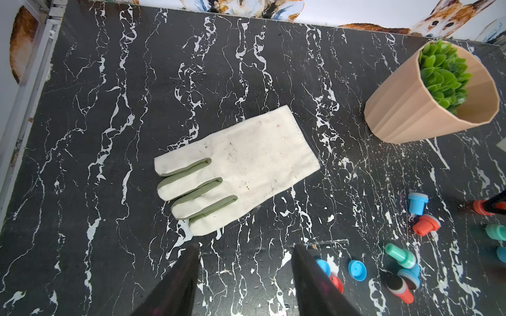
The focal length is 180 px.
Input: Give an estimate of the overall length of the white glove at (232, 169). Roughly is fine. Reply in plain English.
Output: Probably 23 centimeters.
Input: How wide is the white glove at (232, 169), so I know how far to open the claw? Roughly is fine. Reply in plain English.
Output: I'd estimate 13 centimeters.
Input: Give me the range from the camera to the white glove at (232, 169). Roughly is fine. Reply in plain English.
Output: Maybe 29 centimeters.
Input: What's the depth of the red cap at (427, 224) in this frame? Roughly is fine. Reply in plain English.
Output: 30 centimeters, roughly.
